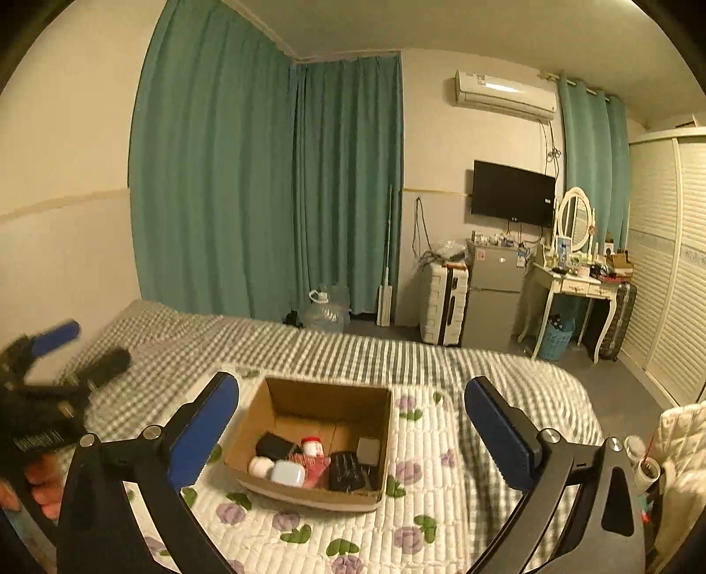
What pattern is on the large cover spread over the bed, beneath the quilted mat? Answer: A checked pattern
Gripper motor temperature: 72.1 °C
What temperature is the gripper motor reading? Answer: The gripper motor is reading 72.1 °C.
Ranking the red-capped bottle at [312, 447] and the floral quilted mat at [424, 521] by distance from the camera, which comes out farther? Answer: the red-capped bottle
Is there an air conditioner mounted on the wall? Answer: Yes, a white air conditioner is mounted high on the wall.
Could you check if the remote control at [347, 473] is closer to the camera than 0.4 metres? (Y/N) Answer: Y
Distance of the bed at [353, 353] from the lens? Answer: 0.646 metres
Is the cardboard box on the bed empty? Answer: No, it holds several items.
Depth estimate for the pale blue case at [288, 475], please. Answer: 0.315 metres
